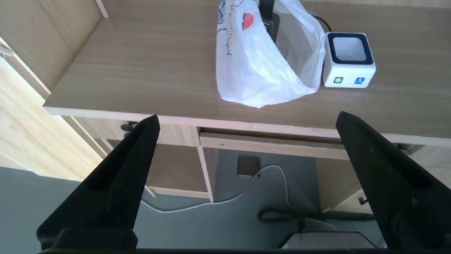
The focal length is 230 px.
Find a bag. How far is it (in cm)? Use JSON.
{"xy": [268, 73], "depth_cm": 38.0}
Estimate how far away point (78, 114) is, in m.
0.480
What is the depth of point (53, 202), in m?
1.098
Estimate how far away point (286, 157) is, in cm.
117.5
